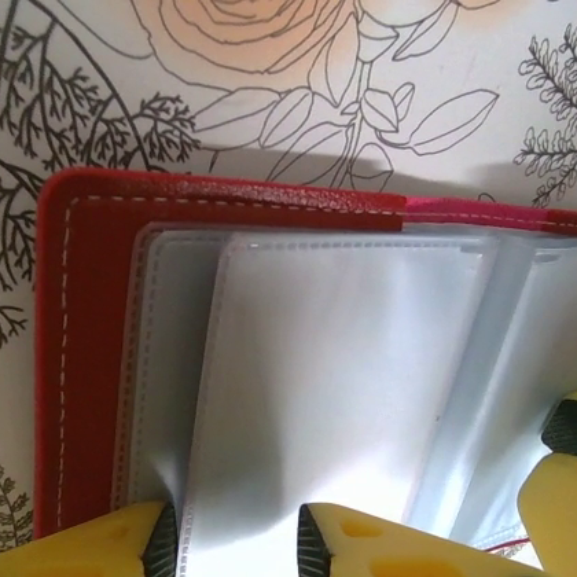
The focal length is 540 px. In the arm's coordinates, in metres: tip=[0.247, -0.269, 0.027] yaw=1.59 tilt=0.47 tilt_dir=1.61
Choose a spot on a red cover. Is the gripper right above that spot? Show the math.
Red cover: at (80, 345)
Going straight down, the gripper lands at: (230, 513)
Offset right in the picture: about -0.021 m
Offset up in the picture: about 0.037 m
Picture right, in the arm's axes = (cos(yaw), sin(yaw)) = (cos(1.59), sin(1.59)) = (-0.019, 1.000)
Picture up, in the arm's axes = (-sin(yaw), cos(yaw)) = (-1.000, -0.019)
Move = offset right * picture right + offset up * picture up = -0.021 * (-0.019, 1.000) + 0.037 * (-1.000, -0.019) = (-0.037, -0.022) m
New position = tip + move = (0.247, -0.269) + (-0.037, -0.022) = (0.210, -0.291) m
Length of the move = sqrt((-0.037)^2 + (-0.022)^2) = 0.043 m
Lined up (within 0.02 m)? 0.043 >= 0.02, so no
